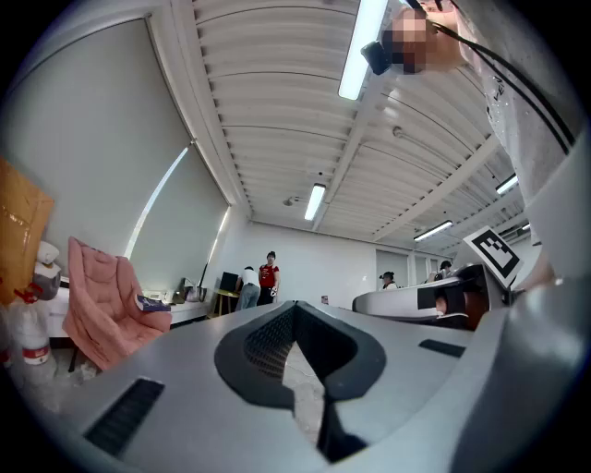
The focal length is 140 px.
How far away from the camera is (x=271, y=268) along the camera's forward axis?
8.794 feet

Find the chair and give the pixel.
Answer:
[101,309]

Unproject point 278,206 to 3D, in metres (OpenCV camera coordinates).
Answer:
(-0.403, -0.697, 3.431)

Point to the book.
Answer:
(150, 303)

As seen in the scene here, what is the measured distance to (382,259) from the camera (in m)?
3.93

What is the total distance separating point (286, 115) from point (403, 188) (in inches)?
88.78

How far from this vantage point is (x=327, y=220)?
11.805 feet

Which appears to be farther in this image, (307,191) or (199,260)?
(307,191)

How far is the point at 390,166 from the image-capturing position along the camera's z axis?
1751 millimetres

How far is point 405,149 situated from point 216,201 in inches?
127.85

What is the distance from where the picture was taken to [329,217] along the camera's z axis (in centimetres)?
345.1

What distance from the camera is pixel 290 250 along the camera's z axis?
3709 mm

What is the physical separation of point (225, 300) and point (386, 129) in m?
3.47

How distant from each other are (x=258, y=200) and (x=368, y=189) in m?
2.47

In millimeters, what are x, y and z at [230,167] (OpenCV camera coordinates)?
(-1138, -1184, 2205)

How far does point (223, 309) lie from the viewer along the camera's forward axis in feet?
6.88

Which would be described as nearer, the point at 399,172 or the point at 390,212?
the point at 399,172

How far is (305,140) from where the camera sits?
5.638ft

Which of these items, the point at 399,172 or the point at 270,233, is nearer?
the point at 399,172
